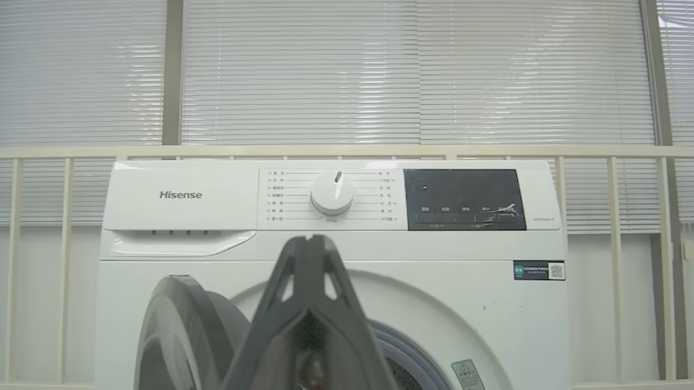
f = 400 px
distance from camera to pixel (566,33)? Answer in a sentence. -> That's 1.53 m.
Can you tell how far pixel (595,11) is from the camera? Tell me briefly. -> Somewhere near 1.55 m.
Where along the depth axis is pixel (319,92), counting from the camera? Tell me briefly. -> 1.41 m from the camera.
